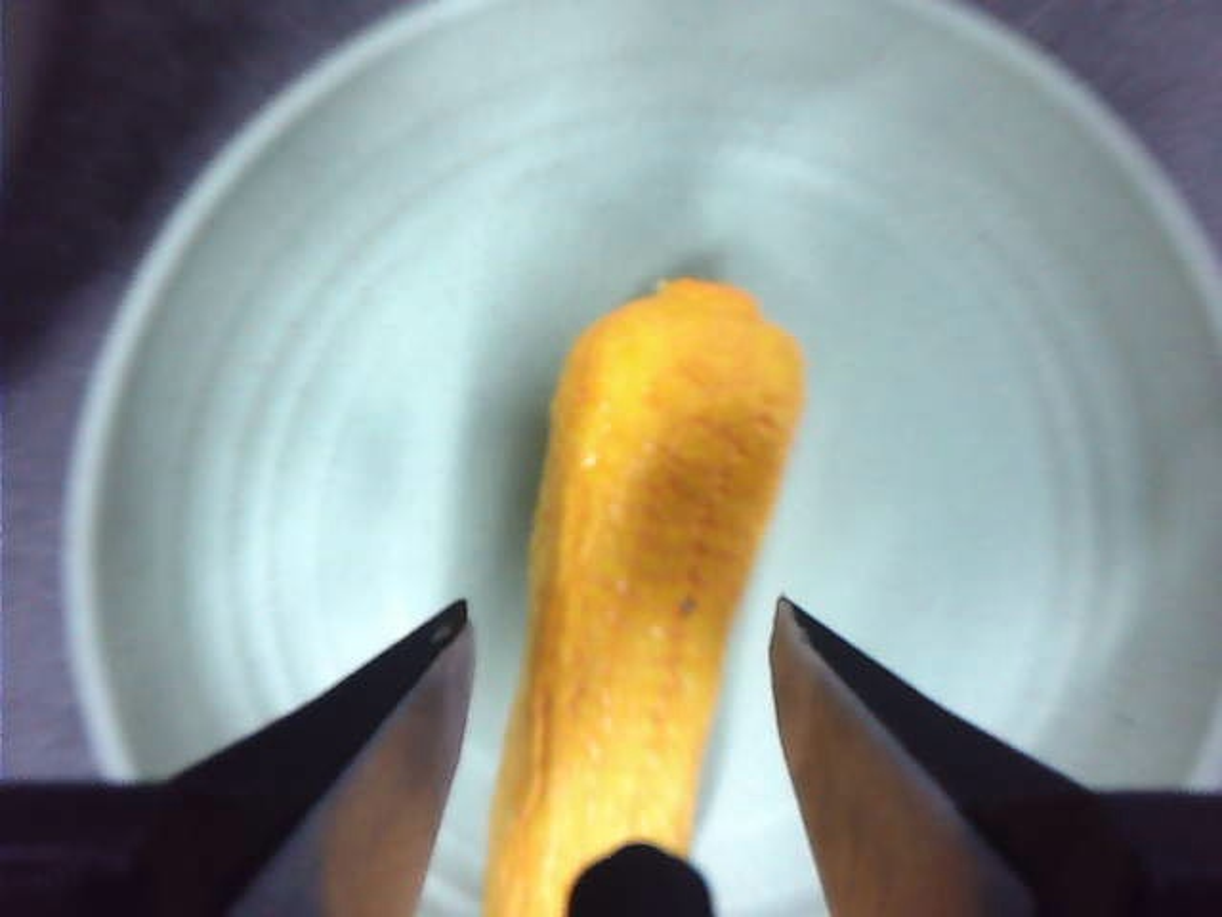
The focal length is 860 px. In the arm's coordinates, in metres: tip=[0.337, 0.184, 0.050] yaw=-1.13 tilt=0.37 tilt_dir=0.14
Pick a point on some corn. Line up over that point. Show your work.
Corn: pixel (657, 572)
Going straight down, the gripper lands at: (624, 620)
Offset right in the image ≈ 0.005 m
Offset up in the image ≈ 0.008 m
Image right, in the arm's axes = (cos(yaw), sin(yaw)) = (cos(-1.13), sin(-1.13)) = (0.427, -0.904)
Image up, in the arm's axes = (-sin(yaw), cos(yaw)) = (0.904, 0.427)
Move = offset right · image right + offset up · image up = 0.005 · (0.427, -0.904) + 0.008 · (0.904, 0.427) = (0.009, -0.001) m
Goal = tip + move = (0.337, 0.184) + (0.009, -0.001) = (0.346, 0.183) m
Distance to move = √(0.009² + (-0.001)²) = 0.009 m
Lined up already (within 0.02 m)? 0.009 < 0.02, so yes
